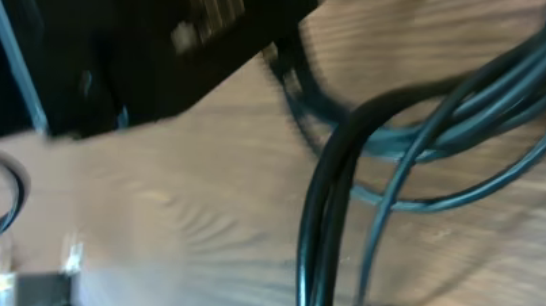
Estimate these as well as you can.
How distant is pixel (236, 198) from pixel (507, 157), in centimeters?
approx. 22.7cm
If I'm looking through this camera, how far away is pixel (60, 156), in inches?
approx. 33.7in
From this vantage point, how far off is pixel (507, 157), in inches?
approx. 6.6in
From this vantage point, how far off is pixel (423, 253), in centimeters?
approx. 19.8cm
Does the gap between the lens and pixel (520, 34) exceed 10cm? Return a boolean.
true
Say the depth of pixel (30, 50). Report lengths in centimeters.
approx. 9.6cm
